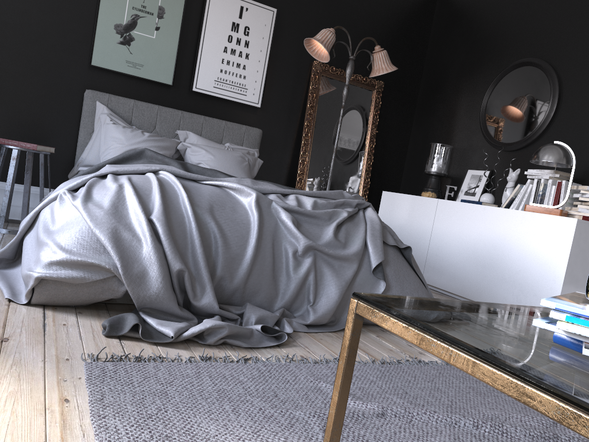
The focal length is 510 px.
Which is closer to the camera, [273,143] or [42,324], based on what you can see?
[42,324]

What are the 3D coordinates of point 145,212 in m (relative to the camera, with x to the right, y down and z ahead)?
(-0.74, -0.09, 2.51)

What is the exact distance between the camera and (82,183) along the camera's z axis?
274 cm

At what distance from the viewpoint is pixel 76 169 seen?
14.8 feet

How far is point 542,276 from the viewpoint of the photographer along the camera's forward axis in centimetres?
392

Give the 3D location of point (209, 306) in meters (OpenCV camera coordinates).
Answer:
(-0.40, 0.36, 2.41)

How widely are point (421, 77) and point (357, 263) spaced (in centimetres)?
431

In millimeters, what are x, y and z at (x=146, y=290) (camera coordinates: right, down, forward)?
(-670, 270, 2306)

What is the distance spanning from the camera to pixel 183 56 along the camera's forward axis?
5.16 meters

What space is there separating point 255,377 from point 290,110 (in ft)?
14.0

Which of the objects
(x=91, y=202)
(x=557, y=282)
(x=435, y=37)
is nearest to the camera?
(x=91, y=202)

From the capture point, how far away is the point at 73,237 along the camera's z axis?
2360 mm

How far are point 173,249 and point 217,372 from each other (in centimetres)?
70

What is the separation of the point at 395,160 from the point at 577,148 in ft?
7.70

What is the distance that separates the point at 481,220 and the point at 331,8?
3.01 m

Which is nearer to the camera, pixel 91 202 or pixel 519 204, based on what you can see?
pixel 91 202

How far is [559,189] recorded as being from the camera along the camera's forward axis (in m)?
4.20

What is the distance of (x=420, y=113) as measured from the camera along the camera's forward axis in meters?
6.42

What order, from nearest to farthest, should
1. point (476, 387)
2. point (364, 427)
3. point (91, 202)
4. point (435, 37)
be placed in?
point (364, 427) < point (476, 387) < point (91, 202) < point (435, 37)

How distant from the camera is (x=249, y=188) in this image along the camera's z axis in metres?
2.88

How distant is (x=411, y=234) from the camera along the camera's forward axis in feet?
17.4

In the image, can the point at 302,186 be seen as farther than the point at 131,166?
Yes

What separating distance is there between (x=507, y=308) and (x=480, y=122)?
4.81m
